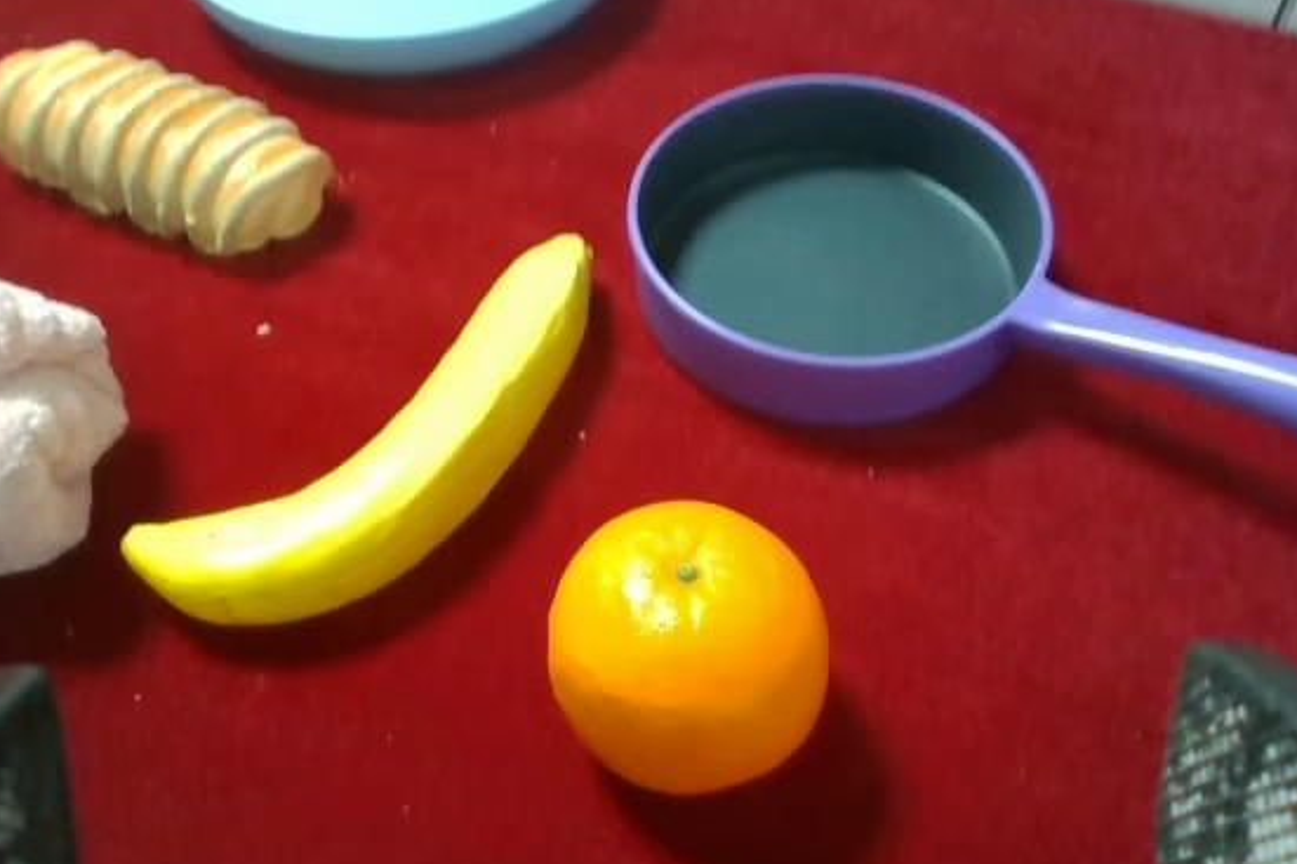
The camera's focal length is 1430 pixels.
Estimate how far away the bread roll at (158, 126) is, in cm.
55.8
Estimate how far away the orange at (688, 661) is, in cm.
37.0
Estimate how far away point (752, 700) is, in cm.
35.9
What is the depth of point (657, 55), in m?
0.612
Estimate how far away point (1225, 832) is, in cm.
10.4
